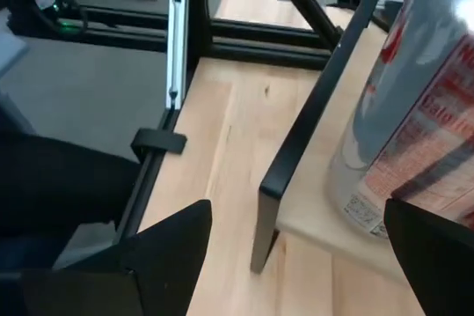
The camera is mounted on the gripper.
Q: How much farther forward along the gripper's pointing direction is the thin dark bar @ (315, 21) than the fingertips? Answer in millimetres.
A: Approximately 309 millimetres.
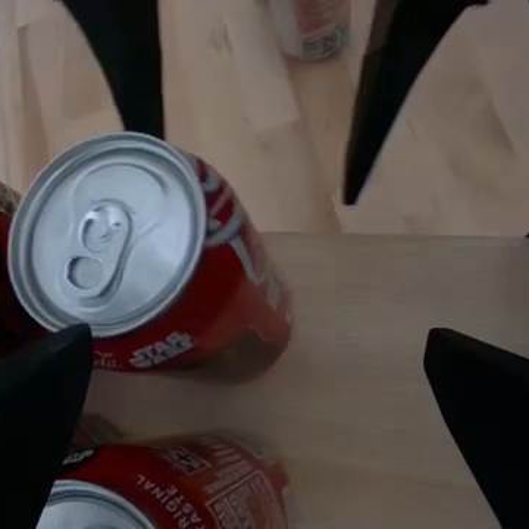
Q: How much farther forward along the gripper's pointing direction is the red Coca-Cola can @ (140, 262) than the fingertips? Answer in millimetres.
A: Approximately 8 millimetres.
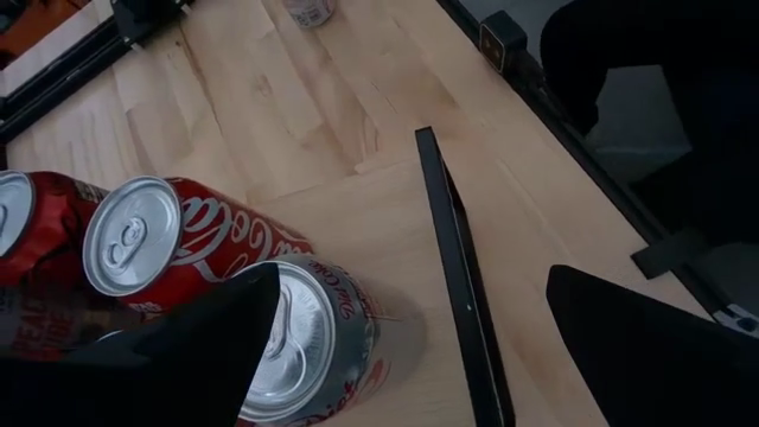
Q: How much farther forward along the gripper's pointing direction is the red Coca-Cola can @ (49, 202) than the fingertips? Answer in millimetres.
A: Approximately 93 millimetres.
